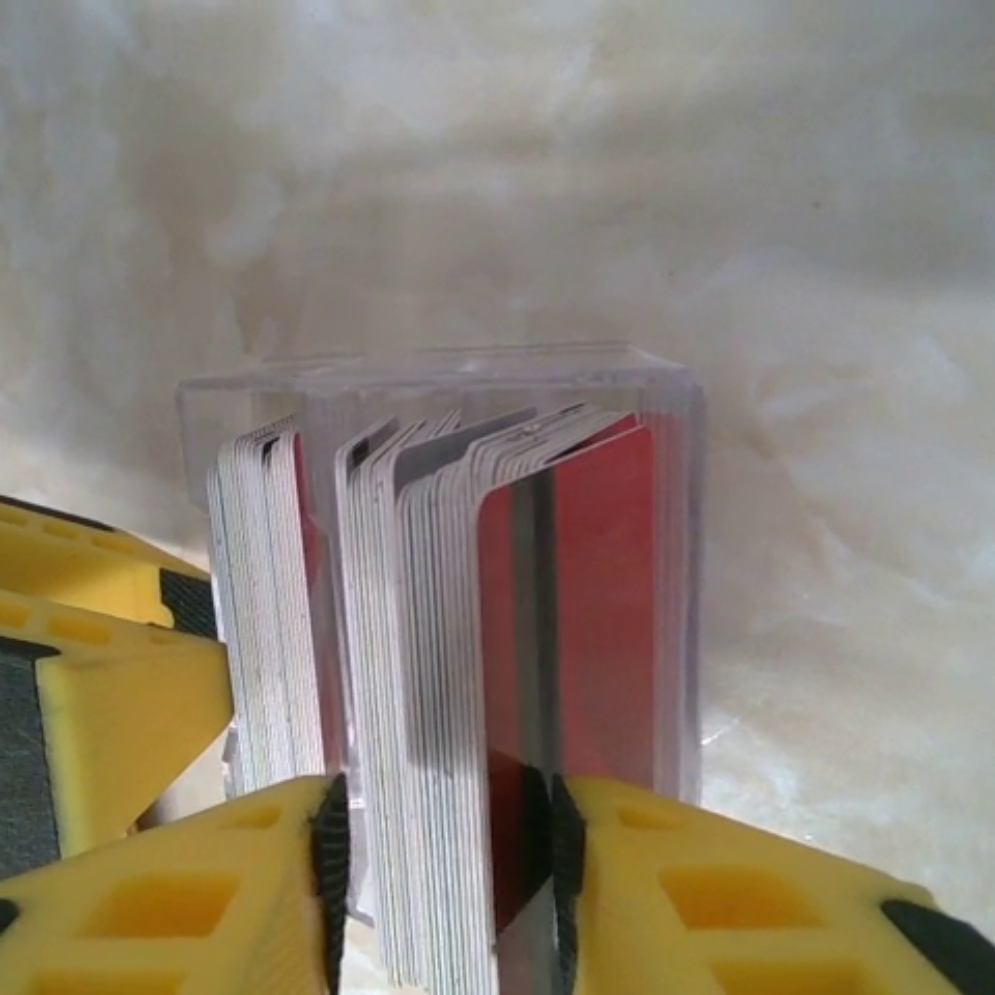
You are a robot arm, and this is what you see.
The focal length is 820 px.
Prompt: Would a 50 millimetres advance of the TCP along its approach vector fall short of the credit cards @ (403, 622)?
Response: no

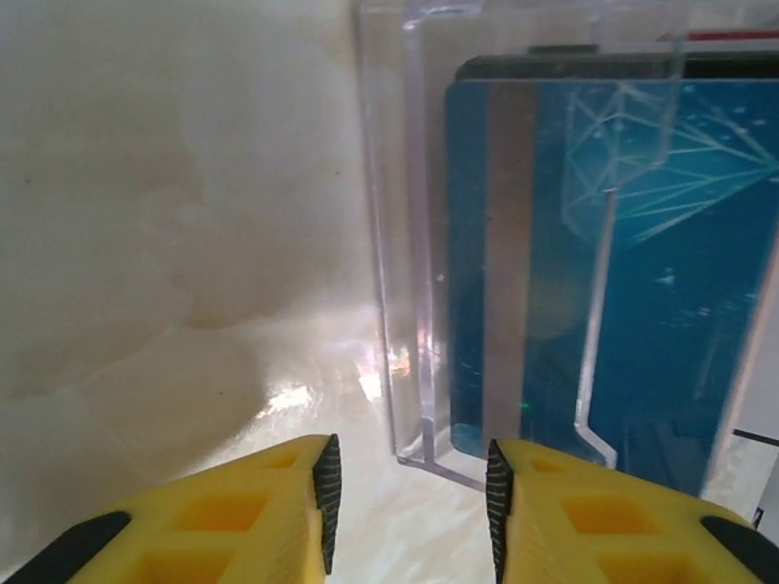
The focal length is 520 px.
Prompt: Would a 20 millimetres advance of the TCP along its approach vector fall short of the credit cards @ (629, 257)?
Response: no

